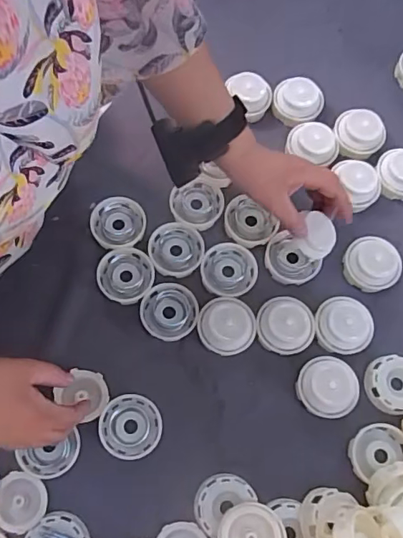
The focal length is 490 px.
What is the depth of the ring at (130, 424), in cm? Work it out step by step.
Edges: (130, 394), (130, 461)
Real span ≈ 6.8 cm
Span in the image = 461 − 394 = 67 px
Distance from the camera = focal length × real span / span in the image = 490 × 6.8 / 67 = 49.7 cm
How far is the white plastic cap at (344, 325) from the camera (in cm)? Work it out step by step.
Edges: (344, 296), (344, 355)
Real span ≈ 6.2 cm
Span in the image = 355 − 296 = 59 px
Distance from the camera = focal length × real span / span in the image = 490 × 6.2 / 59 = 51.5 cm
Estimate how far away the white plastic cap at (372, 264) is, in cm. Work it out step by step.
Edges: (342, 264), (402, 264)
Real span ≈ 6.7 cm
Span in the image = 402 − 342 = 60 px
Distance from the camera = focal length × real span / span in the image = 490 × 6.7 / 60 = 54.7 cm
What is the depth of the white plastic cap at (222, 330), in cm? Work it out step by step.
Edges: (196, 326), (256, 326)
Real span ≈ 6.3 cm
Span in the image = 256 − 196 = 60 px
Distance from the camera = focal length × real span / span in the image = 490 × 6.3 / 60 = 51.5 cm
